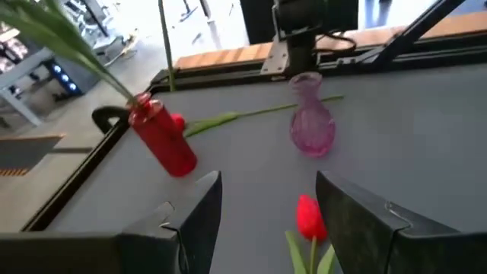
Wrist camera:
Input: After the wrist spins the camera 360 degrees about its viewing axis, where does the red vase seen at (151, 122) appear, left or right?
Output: Left
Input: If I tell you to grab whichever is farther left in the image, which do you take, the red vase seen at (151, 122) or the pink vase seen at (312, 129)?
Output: The red vase
